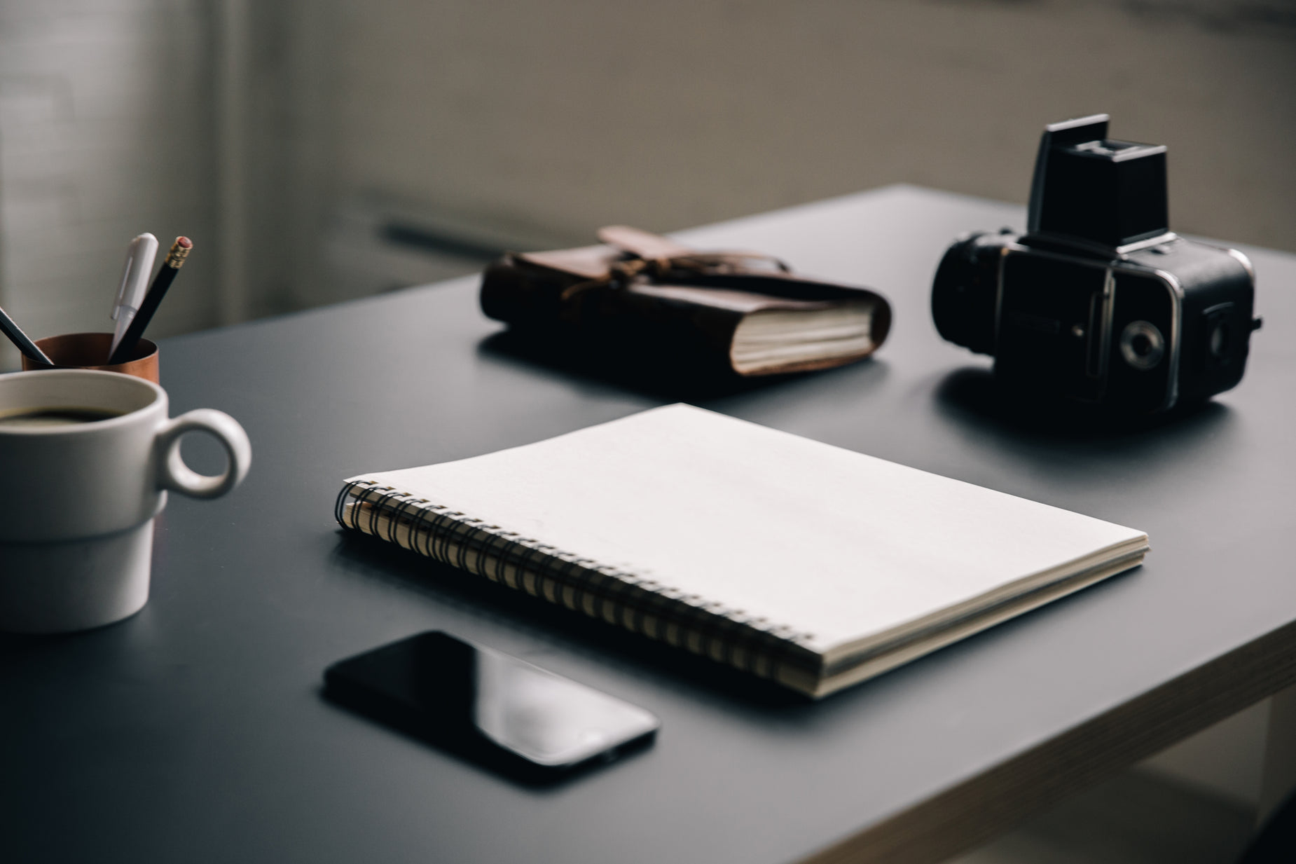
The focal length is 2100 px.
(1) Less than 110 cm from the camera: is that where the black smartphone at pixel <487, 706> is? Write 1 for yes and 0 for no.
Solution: 1
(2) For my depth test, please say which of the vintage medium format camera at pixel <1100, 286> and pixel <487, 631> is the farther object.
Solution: the vintage medium format camera at pixel <1100, 286>
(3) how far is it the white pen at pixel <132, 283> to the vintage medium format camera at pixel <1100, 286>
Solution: ~48.4 cm
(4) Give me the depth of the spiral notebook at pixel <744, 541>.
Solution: ~86.0 cm
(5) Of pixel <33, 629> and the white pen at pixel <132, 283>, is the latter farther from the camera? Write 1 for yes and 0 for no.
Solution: 1
